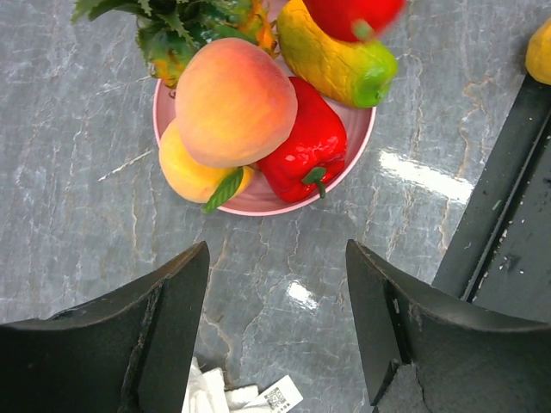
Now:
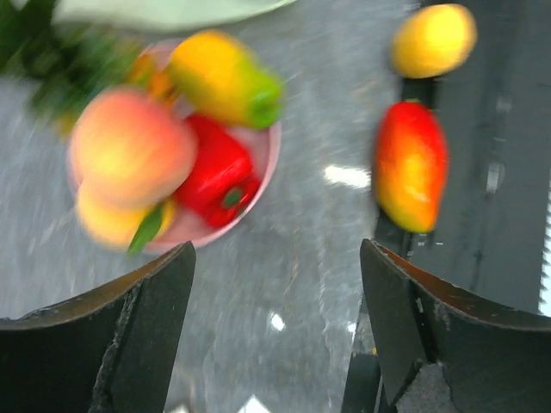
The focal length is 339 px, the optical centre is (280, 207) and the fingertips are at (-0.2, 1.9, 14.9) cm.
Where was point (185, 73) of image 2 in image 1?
[294, 31]
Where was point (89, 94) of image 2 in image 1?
[201, 35]
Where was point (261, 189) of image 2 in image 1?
[345, 172]
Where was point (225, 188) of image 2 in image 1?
[313, 163]
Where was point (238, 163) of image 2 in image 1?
[334, 141]
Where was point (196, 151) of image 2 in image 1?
[294, 118]
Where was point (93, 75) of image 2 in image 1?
[208, 15]
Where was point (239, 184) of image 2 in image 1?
[326, 162]
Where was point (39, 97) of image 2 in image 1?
[151, 29]
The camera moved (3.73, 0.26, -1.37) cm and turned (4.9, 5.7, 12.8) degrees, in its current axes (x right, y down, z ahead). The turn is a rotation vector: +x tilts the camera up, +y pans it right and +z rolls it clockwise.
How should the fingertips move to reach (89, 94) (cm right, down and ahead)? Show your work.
Match in image 1: (201, 35)
Lens distortion: small
With the camera's turn undone = (201, 35) rotated by (-4.9, -5.7, -12.8) degrees = (135, 90)
Shift in x = 135 − 89 = 46 px
Pixels from centre = 135 − 280 = -145 px
Depth = (focal length × move right − pixels from centre × move ahead) / shift = (339 × 3.73 − (-145) × (-1.37)) / 46 = (1264.47 − 198.65) / 46 = 1065.82 / 46 = 23.2 cm
Right of the camera ≈ -13.2 cm
Down from the camera ≈ -7.9 cm
Offset = (right, down, depth) − fingertips = (-13.2, -7.9, 23.2) − (-0.2, 1.9, 14.9) = (-13.0, -9.8, 8.3) cm
Between the fingers? no
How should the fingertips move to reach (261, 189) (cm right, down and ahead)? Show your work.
Match in image 1: (345, 172)
Lens distortion: small
With the camera's turn undone = (345, 172) rotated by (-4.9, -5.7, -12.8) degrees = (305, 192)
Shift in x = 305 − 261 = 44 px
Pixels from centre = 305 − 280 = 25 px
Depth = (focal length × move right − pixels from centre × move ahead) / shift = (339 × 3.73 − 25 × (-1.37)) / 44 = (1264.47 − (-34.25)) / 44 = 1298.72 / 44 = 29.5 cm
Right of the camera = (x − centre x) × depth / focal length = (261 − 280) × 29.5 / 339 = -1.7 cm
Down from the camera = (y − centre y) × depth / focal length = (189 − 207) × 29.5 / 339 = -1.6 cm
Offset = (right, down, depth) − fingertips = (-1.7, -1.6, 29.5) − (-0.2, 1.9, 14.9) = (-1.5, -3.5, 14.6) cm
Between the fingers? no
